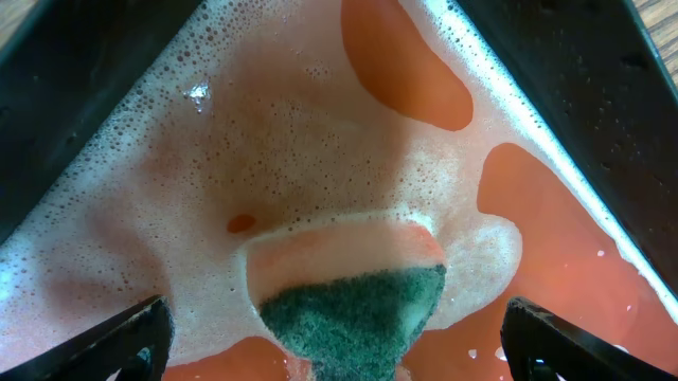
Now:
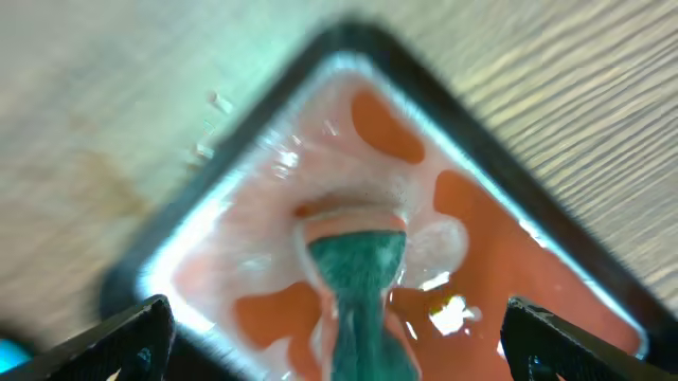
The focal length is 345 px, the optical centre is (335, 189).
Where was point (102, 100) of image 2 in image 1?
out of view
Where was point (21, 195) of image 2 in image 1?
out of view
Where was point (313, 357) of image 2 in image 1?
out of view
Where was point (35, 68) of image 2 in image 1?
out of view
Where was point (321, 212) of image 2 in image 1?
[283, 221]
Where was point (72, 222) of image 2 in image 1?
out of view
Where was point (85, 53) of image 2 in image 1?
out of view
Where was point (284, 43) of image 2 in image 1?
out of view
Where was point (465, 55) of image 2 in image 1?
out of view
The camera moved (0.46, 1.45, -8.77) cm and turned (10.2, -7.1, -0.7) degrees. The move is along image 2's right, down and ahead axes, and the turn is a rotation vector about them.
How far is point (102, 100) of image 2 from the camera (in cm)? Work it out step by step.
In image 1: out of view, so can't triangulate
Estimated depth ≈ 17.7 cm
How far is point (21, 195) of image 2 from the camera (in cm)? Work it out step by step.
In image 1: out of view, so can't triangulate
Estimated depth ≈ 18.1 cm
